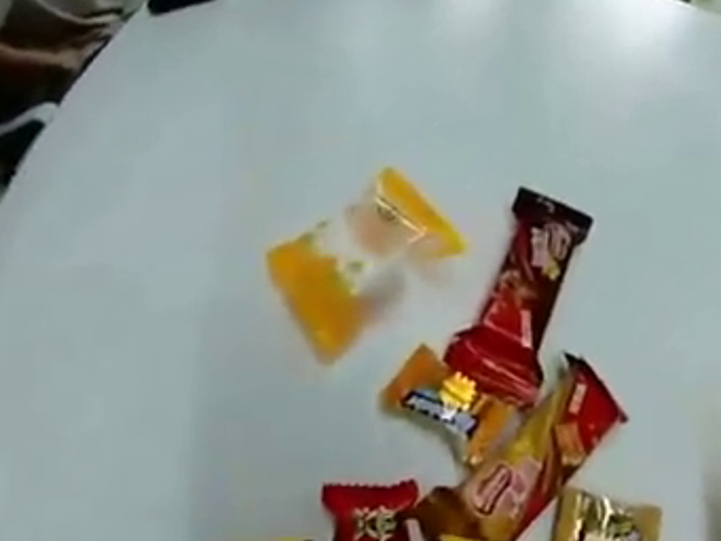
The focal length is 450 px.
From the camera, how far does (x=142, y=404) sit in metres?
0.16

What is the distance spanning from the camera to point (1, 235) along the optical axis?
232 mm

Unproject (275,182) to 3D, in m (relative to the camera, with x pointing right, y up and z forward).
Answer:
(-0.043, 0.046, 0.225)

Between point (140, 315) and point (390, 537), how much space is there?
0.14 meters

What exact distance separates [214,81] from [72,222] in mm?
144

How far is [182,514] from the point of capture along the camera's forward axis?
13.4 centimetres

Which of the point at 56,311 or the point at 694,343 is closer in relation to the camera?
the point at 694,343

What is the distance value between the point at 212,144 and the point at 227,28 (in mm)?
191

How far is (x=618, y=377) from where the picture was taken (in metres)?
0.15

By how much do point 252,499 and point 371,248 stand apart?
0.10 metres

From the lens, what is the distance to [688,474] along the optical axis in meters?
0.13

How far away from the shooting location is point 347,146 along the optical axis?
23.7cm

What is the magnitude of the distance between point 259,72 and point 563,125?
0.684ft

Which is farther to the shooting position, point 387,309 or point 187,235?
point 187,235

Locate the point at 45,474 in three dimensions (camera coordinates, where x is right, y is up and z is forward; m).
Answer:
(-0.137, -0.081, 0.142)

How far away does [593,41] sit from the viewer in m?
0.33

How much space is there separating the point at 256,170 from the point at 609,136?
21.1 centimetres

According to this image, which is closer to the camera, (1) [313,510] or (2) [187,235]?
(1) [313,510]

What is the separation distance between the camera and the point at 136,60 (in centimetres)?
35.0

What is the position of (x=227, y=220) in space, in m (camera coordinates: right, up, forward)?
(-0.065, 0.025, 0.212)

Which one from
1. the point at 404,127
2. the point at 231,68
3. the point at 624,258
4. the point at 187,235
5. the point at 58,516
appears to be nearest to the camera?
the point at 58,516

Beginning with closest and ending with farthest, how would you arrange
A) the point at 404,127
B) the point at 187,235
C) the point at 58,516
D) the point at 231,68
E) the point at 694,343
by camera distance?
the point at 58,516 < the point at 694,343 < the point at 187,235 < the point at 404,127 < the point at 231,68

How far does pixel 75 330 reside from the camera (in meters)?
0.18
